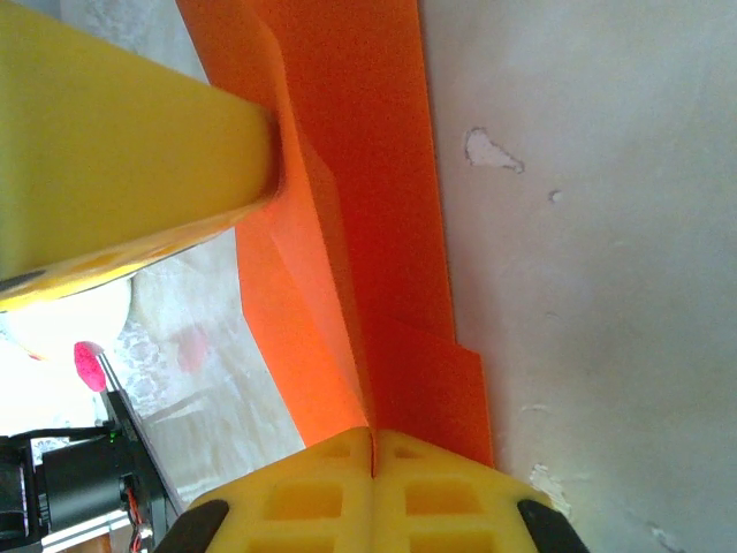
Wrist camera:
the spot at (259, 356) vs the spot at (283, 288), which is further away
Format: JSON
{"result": "spot at (259, 356)"}
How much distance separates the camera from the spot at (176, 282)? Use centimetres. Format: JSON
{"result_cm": 23.3}
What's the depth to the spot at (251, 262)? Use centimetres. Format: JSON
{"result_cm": 14.9}
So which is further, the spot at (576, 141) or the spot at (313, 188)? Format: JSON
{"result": "spot at (313, 188)"}
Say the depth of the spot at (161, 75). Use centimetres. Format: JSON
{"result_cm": 6.2}
